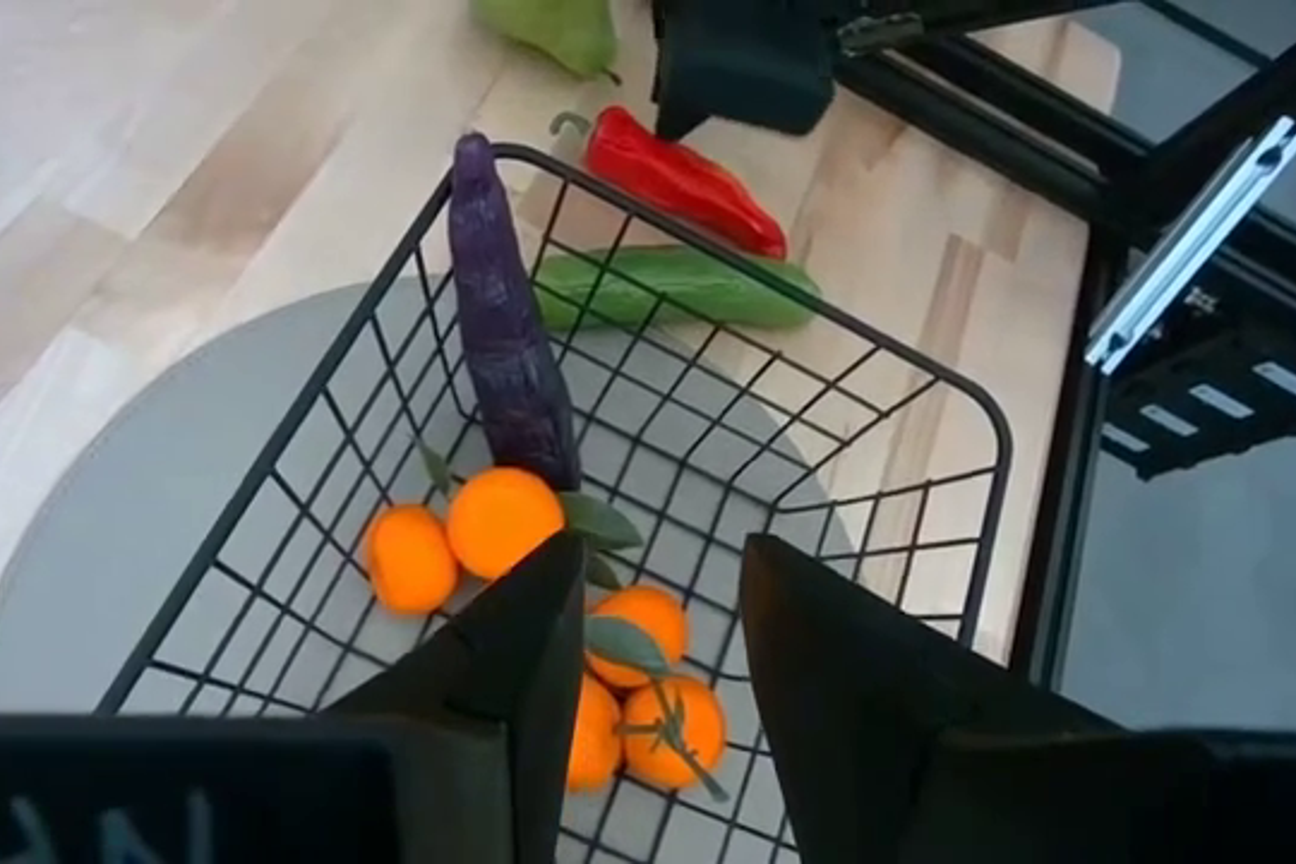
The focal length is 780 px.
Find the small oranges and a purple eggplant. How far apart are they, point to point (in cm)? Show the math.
Small oranges: at (505, 519), depth: about 30.5 cm
Purple eggplant: at (505, 325), depth: about 29.8 cm
Difference across the image: about 7.5 cm
Depth difference = 30.5 - 29.8 = 0.7 cm
Total distance = sqrt(difference across the image^2 + depth difference^2) = sqrt(7.5^2 + 0.7^2) = 7.5 cm
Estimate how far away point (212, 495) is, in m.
0.34
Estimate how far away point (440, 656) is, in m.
0.07
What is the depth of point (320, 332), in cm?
37.3
